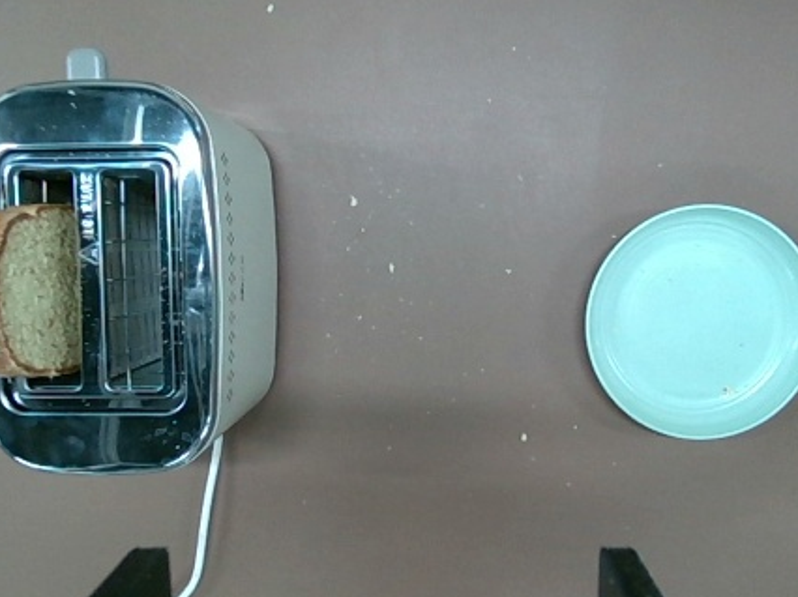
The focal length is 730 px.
The slice is fixed in place; which horizontal direction should the toaster be shifted to reach it?
=> left
Hey, in this wrist-cam shot, is the slice down or up from the toaster?
=> down
